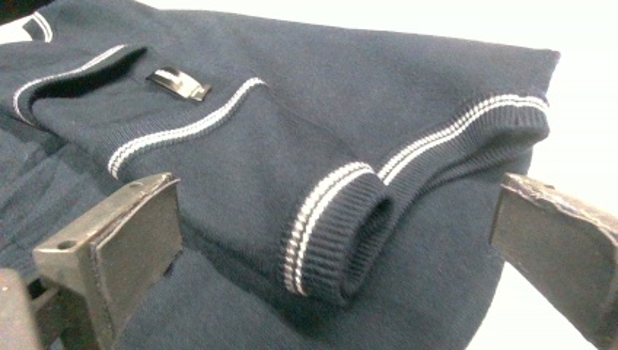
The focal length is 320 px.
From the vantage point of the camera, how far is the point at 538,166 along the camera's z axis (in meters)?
0.169

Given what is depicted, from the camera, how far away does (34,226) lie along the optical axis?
0.160 meters

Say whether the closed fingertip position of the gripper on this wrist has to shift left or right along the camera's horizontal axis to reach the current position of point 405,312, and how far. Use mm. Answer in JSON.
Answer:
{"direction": "right", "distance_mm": 29}

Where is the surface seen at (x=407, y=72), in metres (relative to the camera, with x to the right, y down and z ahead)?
(0.068, -0.071, 0.219)

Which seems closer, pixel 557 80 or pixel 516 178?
pixel 516 178

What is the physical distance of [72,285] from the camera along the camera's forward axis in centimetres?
5.8

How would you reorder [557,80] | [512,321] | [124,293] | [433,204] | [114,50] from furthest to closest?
[114,50] → [557,80] → [433,204] → [512,321] → [124,293]

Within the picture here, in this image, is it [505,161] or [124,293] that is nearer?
[124,293]

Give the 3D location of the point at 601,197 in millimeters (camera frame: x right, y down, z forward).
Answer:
(142, 11, 152)

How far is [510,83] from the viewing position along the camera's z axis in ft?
0.575

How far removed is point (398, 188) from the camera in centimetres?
15.5

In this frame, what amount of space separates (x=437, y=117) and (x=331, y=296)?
0.410 feet

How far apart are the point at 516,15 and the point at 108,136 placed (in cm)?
36.8

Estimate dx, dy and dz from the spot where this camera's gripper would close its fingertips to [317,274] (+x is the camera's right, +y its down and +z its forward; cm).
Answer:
(-0.6, 3.2, 0.9)

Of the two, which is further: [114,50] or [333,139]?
[114,50]

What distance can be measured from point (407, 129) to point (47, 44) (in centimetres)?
36.7

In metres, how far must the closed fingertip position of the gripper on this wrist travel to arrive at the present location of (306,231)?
0.022

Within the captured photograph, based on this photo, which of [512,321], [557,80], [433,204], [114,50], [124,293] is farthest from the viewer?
[114,50]

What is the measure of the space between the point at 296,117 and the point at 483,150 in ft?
0.357

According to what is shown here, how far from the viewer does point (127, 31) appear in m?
0.332

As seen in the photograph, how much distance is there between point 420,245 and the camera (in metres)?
0.140

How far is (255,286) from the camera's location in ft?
0.435

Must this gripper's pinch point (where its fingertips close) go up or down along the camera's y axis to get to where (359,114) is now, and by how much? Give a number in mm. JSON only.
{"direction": "up", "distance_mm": 45}

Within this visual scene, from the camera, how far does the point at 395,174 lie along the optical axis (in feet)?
0.528

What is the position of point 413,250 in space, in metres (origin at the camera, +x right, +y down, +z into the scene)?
(0.046, 0.033, 0.139)

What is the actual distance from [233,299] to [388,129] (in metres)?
0.126
